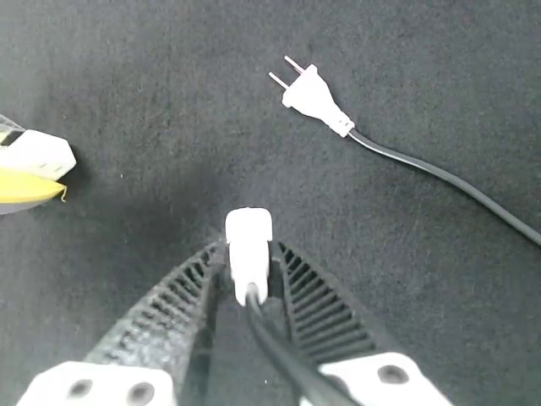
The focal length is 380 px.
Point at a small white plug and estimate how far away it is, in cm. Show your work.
Pixel: (308, 96)
Edge pixels: (296, 109), (328, 88)
Size in pixels = √((328 − 296)² + (109 − 88)²) = 38 px
Physical size ≈ 2.1 cm
Distance = focal length × physical size ÷ size in pixels = 380 × 2.1 ÷ 38 = 21.0 cm
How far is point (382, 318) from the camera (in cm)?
18.9
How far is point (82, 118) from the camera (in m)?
0.24
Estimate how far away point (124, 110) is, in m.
0.24
